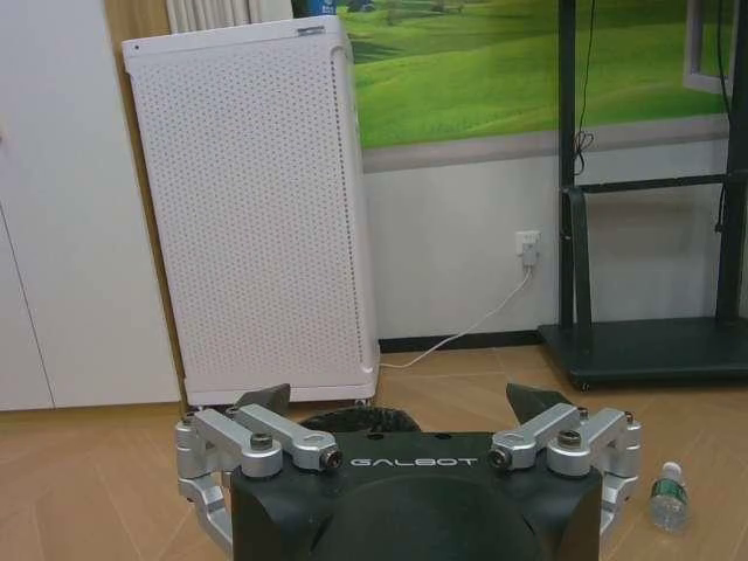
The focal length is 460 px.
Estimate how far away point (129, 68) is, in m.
1.138
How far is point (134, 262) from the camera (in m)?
1.249
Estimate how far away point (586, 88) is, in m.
1.525
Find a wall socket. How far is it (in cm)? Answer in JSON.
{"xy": [531, 236], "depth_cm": 164.2}
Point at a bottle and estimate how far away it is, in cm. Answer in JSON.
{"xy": [669, 499], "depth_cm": 82.5}
